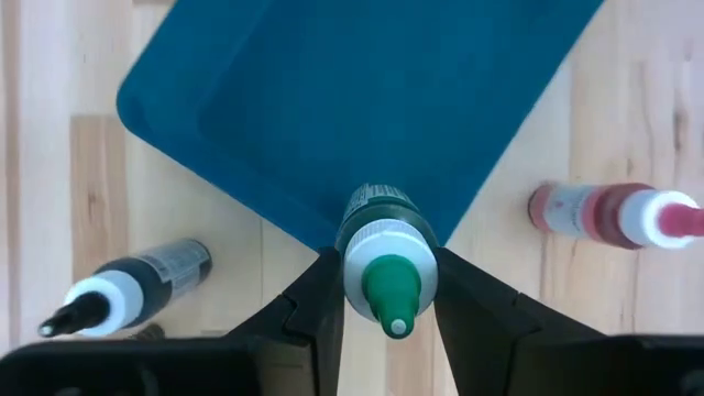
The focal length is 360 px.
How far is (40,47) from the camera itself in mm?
244

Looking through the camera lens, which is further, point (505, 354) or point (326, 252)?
point (326, 252)

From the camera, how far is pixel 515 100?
0.695 ft

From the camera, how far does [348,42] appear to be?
0.819ft

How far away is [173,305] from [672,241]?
29.5 cm

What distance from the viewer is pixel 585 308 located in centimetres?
26.1

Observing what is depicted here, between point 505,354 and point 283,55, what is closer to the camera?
point 505,354

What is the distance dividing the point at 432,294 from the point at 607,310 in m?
0.242

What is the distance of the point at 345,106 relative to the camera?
0.823ft

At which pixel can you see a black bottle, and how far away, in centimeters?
(121, 288), 15.9 centimeters

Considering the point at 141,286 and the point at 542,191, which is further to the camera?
the point at 542,191

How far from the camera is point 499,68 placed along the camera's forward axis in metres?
0.252

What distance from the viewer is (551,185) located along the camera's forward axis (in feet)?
0.822

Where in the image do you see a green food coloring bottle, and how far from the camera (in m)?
(387, 270), 0.092 m

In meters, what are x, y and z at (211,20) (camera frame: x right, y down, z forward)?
(-0.082, -0.104, 0.205)

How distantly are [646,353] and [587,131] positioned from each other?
27.1 centimetres

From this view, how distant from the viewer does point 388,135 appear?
252 millimetres

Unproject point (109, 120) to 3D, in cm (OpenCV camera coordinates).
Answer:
(-17.0, -5.6, 24.7)

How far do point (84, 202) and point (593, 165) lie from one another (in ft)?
1.199

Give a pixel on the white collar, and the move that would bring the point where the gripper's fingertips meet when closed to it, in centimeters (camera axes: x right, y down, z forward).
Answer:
(363, 262), offset (-0.8, -0.2, -1.3)
